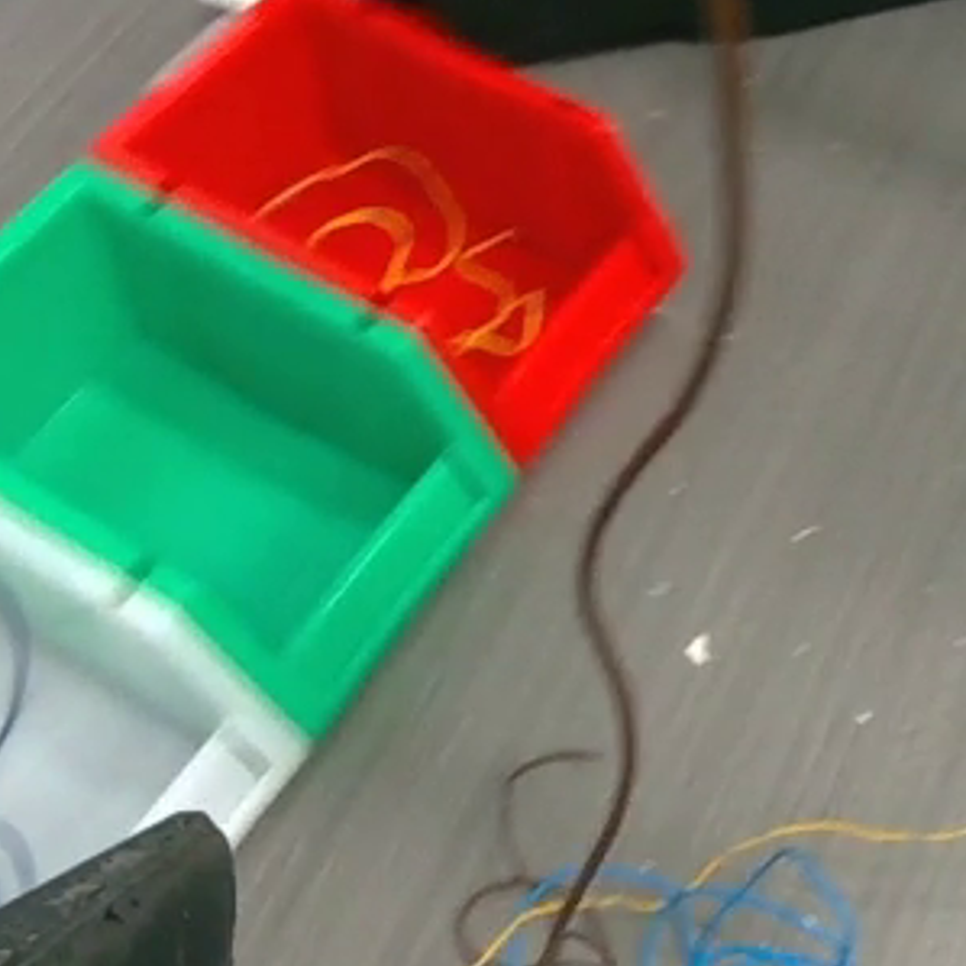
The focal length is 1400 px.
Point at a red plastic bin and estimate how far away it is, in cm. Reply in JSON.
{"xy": [344, 137], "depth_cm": 57.5}
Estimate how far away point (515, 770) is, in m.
0.477
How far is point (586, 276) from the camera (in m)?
0.564
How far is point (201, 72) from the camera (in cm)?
50.1
